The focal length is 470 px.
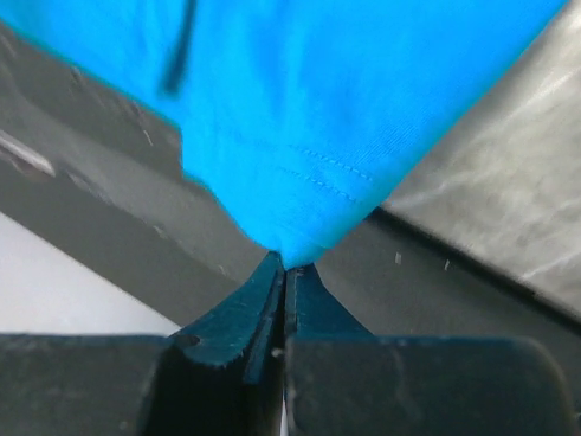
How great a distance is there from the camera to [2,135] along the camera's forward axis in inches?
9.21

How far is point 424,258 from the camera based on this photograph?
173mm

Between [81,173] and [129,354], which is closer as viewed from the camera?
[129,354]

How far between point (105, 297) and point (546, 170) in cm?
22.9

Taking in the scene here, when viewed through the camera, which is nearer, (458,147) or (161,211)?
(458,147)

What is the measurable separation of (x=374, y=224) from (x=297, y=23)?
0.08 meters

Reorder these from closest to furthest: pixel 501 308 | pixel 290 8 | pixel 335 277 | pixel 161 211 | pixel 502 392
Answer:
pixel 502 392 < pixel 290 8 < pixel 501 308 < pixel 335 277 < pixel 161 211

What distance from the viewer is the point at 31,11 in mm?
187

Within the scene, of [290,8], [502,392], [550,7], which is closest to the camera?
[502,392]

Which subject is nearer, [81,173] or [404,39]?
[404,39]

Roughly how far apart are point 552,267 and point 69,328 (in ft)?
0.91

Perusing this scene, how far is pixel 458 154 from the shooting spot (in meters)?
0.15

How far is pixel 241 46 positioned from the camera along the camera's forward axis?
0.15 m

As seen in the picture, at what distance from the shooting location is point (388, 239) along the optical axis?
0.576ft

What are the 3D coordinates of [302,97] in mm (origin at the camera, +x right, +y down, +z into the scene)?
(4, -39, 149)

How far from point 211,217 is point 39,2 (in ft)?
0.36

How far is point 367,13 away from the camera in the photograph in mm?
136

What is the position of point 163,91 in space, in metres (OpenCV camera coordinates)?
(-0.049, -0.049, 0.178)

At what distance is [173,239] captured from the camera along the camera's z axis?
0.723 ft

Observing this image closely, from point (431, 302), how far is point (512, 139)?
71 mm

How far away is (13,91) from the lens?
219 mm

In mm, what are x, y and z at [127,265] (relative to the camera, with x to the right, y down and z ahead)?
(-84, 24, 242)

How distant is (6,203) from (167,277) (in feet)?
0.35
